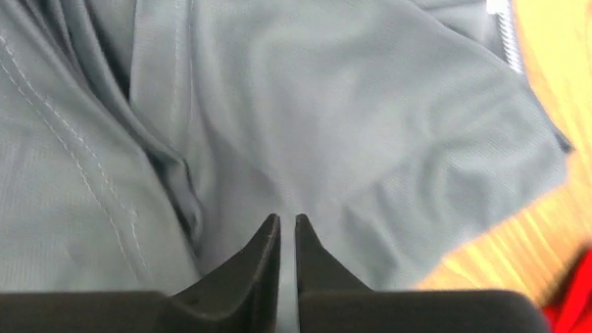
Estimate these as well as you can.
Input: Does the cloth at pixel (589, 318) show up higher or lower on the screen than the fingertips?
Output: Lower.
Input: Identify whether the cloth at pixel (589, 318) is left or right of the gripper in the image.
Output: Right.
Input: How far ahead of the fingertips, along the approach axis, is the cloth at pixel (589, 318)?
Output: 7 millimeters.
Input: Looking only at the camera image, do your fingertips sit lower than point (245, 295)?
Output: No.
